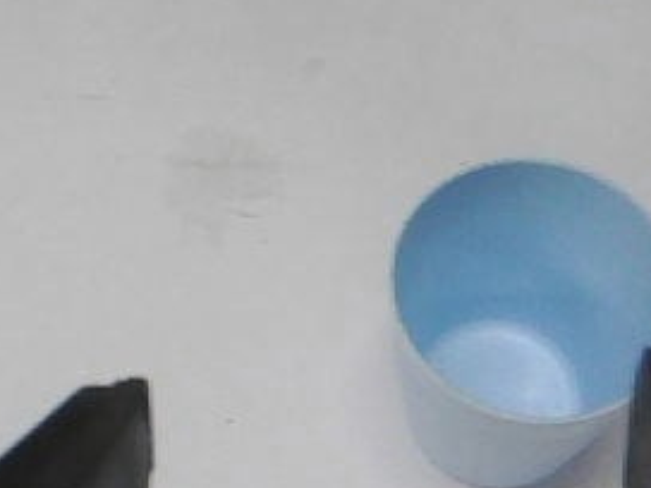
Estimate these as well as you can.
<question>I want to know how far the spot at column 609, row 350 is from the spot at column 281, row 350.
A: 50 millimeters
B: 24 millimeters
C: 103 millimeters</question>
<answer>C</answer>
<question>I want to know how far the spot at column 568, row 46 is from the spot at column 367, row 271.
A: 63 millimeters
B: 88 millimeters
C: 124 millimeters
D: 173 millimeters</question>
<answer>C</answer>
<question>I want to know how far the spot at column 183, row 216 is from the spot at column 140, row 185.</question>
<answer>20 millimeters.</answer>
<question>Which of the spot at column 609, row 350 or the spot at column 568, row 46 is the shorter distance from the camera?
A: the spot at column 609, row 350
B: the spot at column 568, row 46</question>
<answer>A</answer>
<question>How far back from the lens is the spot at column 367, row 271?
A: 265 millimeters
B: 120 millimeters
C: 393 millimeters
D: 179 millimeters</question>
<answer>C</answer>
<question>Guess how far the spot at column 422, row 65 is from the lens.
A: 301 millimeters
B: 434 millimeters</question>
<answer>B</answer>
